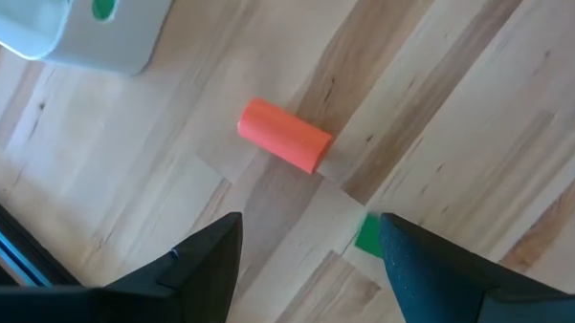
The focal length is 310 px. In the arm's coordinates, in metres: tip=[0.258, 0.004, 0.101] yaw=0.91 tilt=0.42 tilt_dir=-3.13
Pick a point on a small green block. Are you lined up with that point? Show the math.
Small green block: at (369, 235)
Where the gripper would land: (347, 197)
Offset right in the image ≈ 0.017 m
Offset up in the image ≈ -0.024 m
Image right, in the arm's axes = (cos(yaw), sin(yaw)) = (cos(0.91), sin(0.91)) = (0.614, 0.790)
Image up, in the arm's axes = (-sin(yaw), cos(yaw)) = (-0.790, 0.614)
Move = offset right × image right + offset up × image up = 0.017 × (0.614, 0.790) + (-0.024) × (-0.790, 0.614) = (0.029, -0.001) m
Goal = tip + move = (0.258, 0.004) + (0.029, -0.001) = (0.287, 0.003) m
Length of the move = √(0.029² + (-0.001)²) = 0.029 m
Lined up (within 0.02 m)? 0.029 ≥ 0.02, so no
